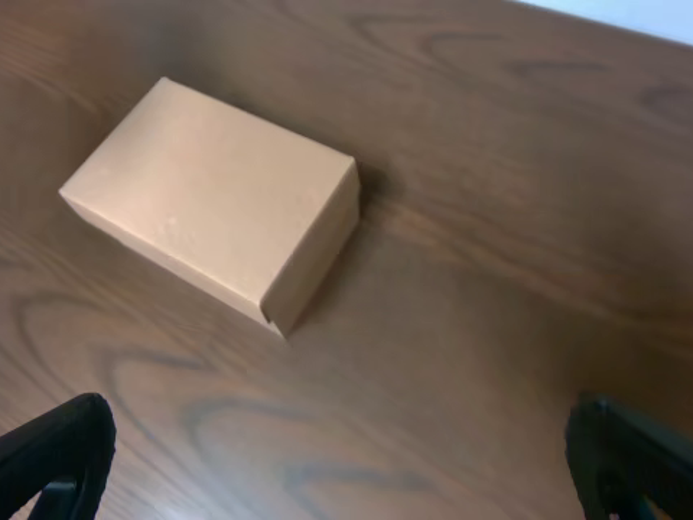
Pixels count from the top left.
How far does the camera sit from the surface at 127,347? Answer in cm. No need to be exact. 41
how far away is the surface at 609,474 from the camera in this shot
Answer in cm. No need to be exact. 8
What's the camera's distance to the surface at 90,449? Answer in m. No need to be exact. 0.09
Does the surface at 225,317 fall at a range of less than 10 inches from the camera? no
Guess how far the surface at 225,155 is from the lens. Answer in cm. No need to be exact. 36
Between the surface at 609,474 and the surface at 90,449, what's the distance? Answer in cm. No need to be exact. 9
